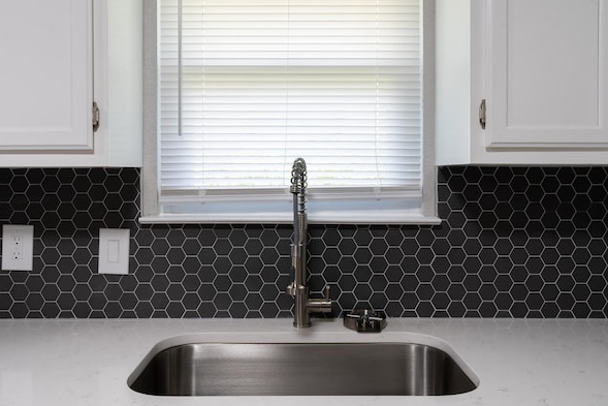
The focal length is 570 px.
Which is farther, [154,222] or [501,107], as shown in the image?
[154,222]

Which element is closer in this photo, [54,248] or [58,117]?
[58,117]

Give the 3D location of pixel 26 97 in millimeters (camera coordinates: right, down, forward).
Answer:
(-677, -257, 1385)

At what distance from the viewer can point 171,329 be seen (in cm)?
162

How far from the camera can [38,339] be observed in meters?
1.50

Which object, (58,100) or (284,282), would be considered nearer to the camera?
(58,100)

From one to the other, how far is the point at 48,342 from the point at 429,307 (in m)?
1.08

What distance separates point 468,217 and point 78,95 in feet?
3.77

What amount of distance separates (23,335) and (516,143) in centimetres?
139

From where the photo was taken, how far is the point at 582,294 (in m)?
1.75

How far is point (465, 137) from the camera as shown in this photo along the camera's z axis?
1.44 metres

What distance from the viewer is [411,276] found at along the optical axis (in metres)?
1.74

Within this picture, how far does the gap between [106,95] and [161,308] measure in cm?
68

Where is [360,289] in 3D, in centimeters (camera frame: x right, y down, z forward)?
(17, 26, 174)

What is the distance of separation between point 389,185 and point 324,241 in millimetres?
271

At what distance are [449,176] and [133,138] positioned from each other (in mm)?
949

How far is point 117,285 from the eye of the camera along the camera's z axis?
5.68 feet

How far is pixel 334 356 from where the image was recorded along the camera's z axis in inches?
62.0

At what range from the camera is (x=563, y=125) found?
1.39 meters

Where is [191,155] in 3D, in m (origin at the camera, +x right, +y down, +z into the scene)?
(-0.35, -0.15, 1.77)

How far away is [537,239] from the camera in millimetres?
1739
